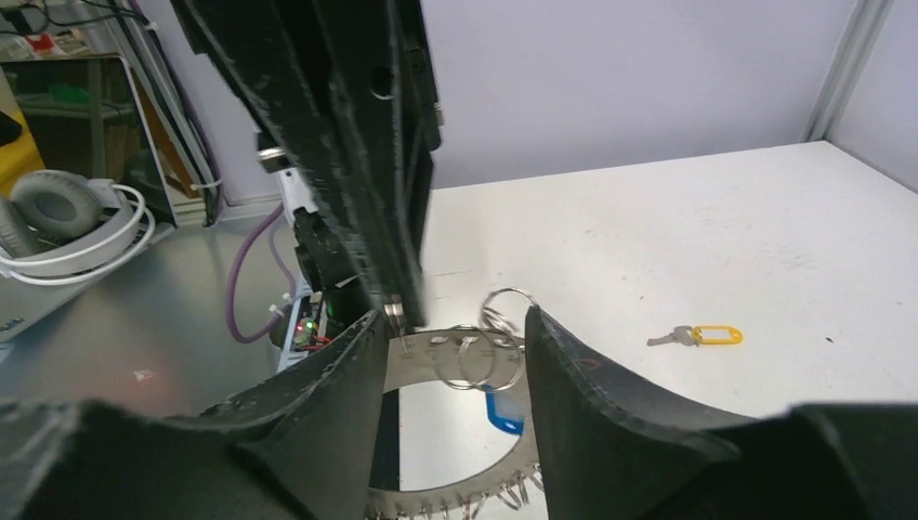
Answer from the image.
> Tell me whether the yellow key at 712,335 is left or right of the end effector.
right
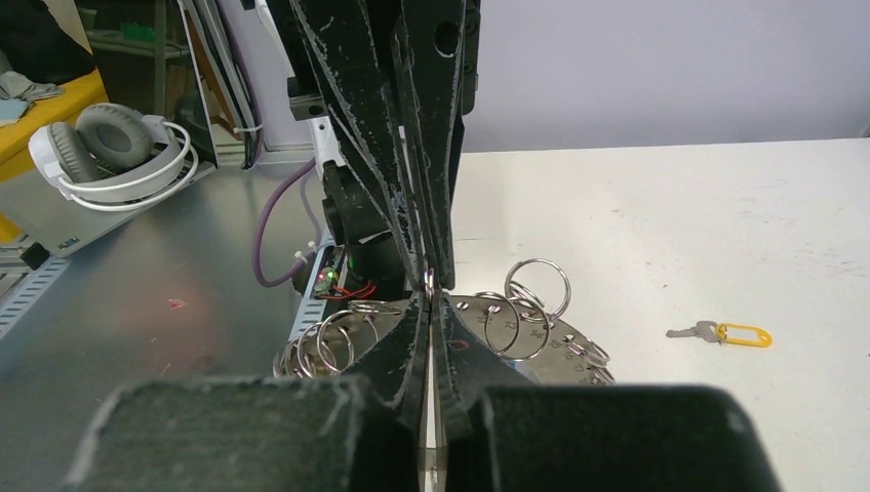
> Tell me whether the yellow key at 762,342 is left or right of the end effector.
right
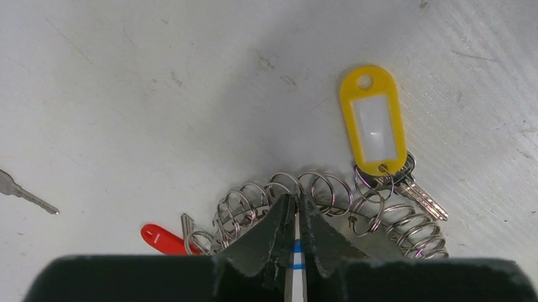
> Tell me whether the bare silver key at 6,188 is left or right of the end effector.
left
